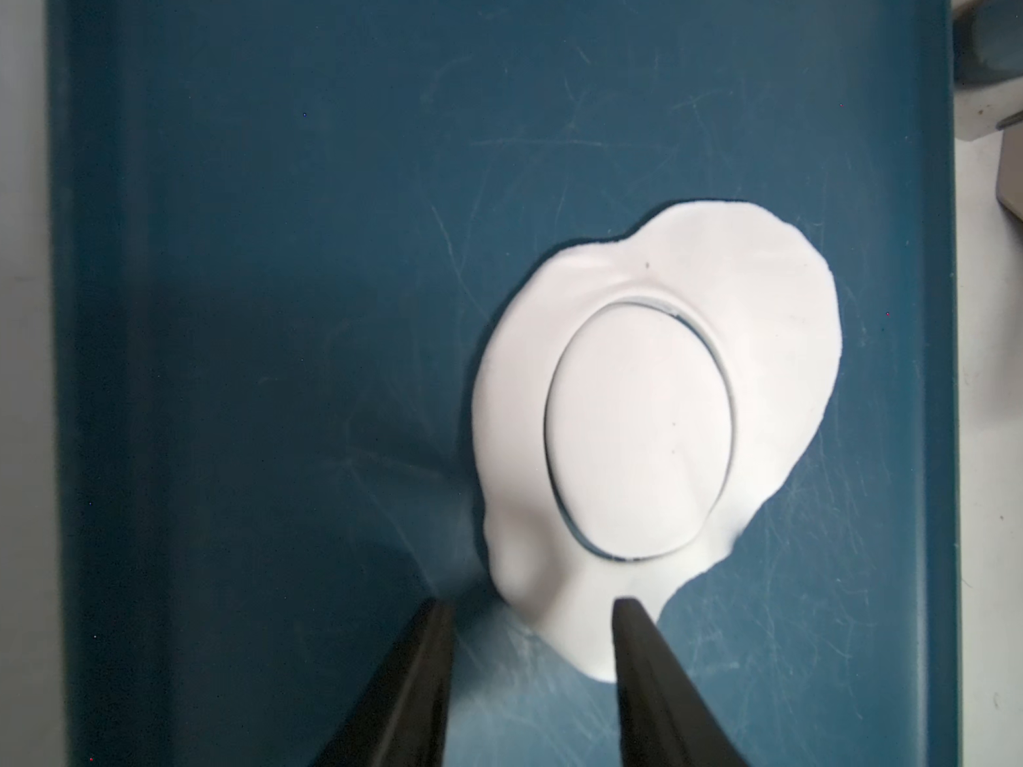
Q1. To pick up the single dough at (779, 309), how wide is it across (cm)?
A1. About 13.5cm, judging by the image.

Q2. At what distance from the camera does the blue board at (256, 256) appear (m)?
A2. Its depth is about 0.088m.

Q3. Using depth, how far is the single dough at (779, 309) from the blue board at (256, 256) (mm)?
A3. Just about 144mm.

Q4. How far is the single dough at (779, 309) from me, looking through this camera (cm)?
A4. I'd estimate 14.1cm.

